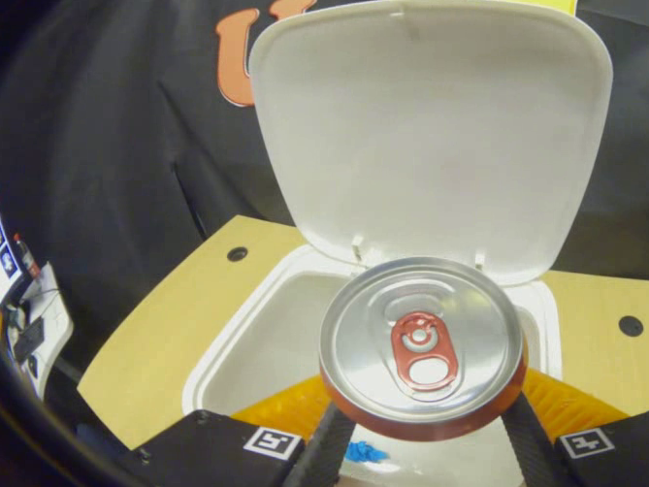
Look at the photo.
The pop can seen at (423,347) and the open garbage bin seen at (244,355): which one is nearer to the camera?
the pop can
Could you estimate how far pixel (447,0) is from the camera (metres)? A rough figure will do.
0.08 metres
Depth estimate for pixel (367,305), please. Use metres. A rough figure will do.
0.10 metres
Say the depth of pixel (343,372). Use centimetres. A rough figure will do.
9 centimetres
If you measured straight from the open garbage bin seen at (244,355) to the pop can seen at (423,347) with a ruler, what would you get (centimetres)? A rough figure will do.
15 centimetres
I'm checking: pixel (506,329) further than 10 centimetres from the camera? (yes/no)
no
